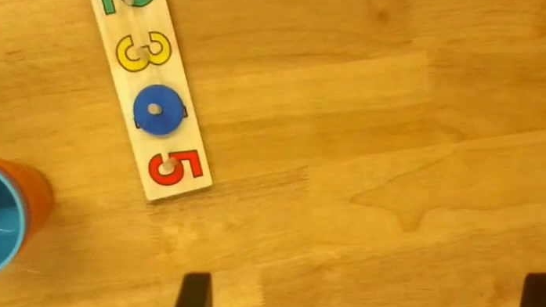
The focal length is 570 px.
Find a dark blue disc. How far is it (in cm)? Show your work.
Pixel: (159, 123)
Endpoints: (136, 98), (181, 121)
Size in the image = √((181 - 136)² + (121 - 98)²) = 51 px
True size ≈ 3.9 cm
Distance from the camera = focal length · true size / size in the image = 570 · 3.9 / 51 = 43.6 cm
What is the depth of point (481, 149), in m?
0.483
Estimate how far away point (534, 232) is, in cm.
49.9
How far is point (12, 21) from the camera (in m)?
0.434
